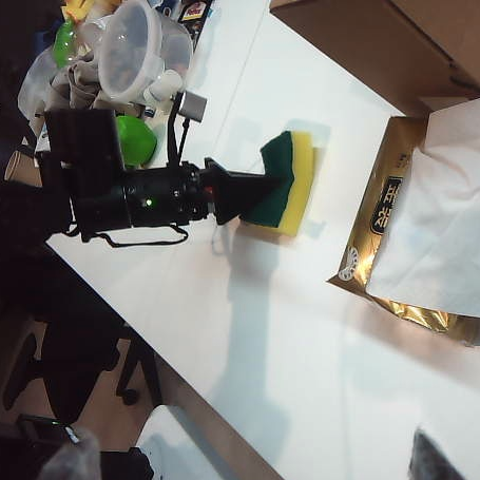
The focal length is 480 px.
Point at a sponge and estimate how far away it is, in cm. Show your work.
Pixel: (288, 153)
Edges: (268, 228), (297, 131)
Size in pixels = √((297 − 268)² + (228 − 131)²) = 101 px
Real size ≈ 11.0 cm
Distance from the camera = focal length × real size / size in pixels = 480 × 11.0 / 101 = 52.3 cm
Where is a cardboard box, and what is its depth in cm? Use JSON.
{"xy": [415, 50], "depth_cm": 25.6}
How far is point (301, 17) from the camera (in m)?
0.275
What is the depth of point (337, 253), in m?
0.432
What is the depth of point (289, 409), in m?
0.421
